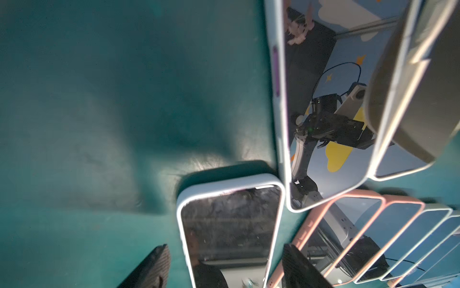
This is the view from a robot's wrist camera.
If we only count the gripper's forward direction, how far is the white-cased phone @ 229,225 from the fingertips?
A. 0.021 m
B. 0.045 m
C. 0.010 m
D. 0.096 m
A.
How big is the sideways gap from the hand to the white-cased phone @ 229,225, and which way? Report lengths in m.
0.002 m right
